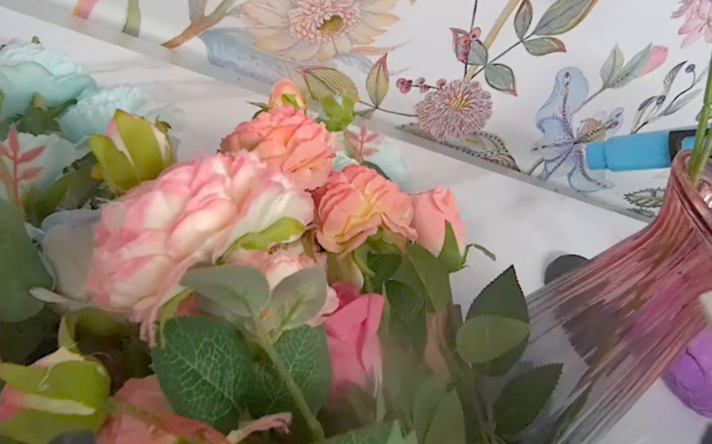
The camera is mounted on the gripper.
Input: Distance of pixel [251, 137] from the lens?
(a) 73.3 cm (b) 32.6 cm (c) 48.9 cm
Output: (b)
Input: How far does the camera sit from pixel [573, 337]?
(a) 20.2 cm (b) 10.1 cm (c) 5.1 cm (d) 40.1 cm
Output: (d)
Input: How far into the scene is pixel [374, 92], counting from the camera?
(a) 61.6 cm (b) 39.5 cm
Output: (a)
